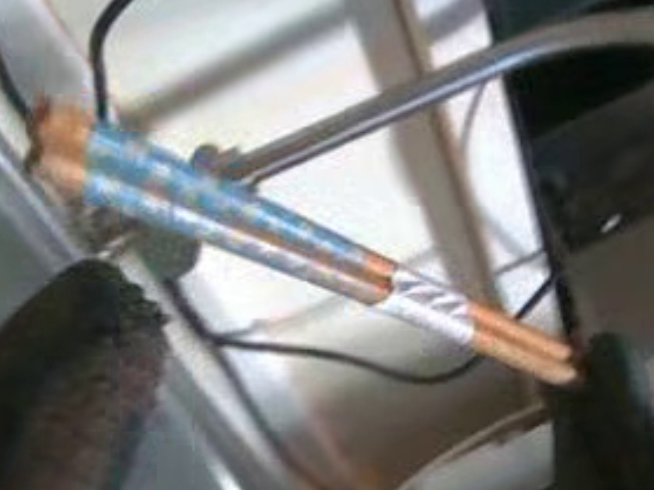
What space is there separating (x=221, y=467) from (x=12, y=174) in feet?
0.747

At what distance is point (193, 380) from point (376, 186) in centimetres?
17.1

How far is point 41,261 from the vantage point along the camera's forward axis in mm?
424

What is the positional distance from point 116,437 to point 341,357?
2.005ft

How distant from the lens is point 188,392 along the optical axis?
520 millimetres

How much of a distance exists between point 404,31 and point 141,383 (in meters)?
0.463

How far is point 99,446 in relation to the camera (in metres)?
0.083

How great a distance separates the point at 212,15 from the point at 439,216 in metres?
0.220

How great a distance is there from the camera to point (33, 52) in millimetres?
455

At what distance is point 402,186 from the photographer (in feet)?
1.992

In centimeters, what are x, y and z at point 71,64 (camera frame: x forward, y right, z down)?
(47.2, -12.5, -8.8)

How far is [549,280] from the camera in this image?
0.681m

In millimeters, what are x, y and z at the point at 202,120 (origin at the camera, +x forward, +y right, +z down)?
(538, -69, -69)

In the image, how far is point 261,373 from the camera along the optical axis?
0.669 metres

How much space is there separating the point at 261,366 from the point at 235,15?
0.875 feet

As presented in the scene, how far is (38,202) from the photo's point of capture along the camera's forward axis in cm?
40.8

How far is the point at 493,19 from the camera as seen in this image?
0.526 metres

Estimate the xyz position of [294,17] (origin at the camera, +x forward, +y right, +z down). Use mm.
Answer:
(508, -17, -120)
